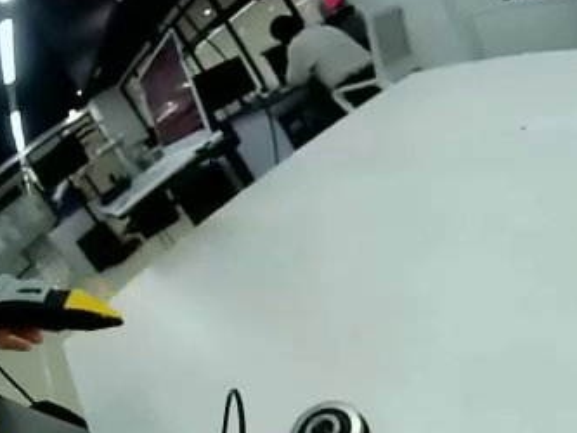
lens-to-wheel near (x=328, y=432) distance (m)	0.17
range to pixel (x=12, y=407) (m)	0.23
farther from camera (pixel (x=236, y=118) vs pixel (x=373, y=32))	pixel (x=236, y=118)
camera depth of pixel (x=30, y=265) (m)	4.01
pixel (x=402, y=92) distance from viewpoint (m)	0.88
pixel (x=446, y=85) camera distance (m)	0.77
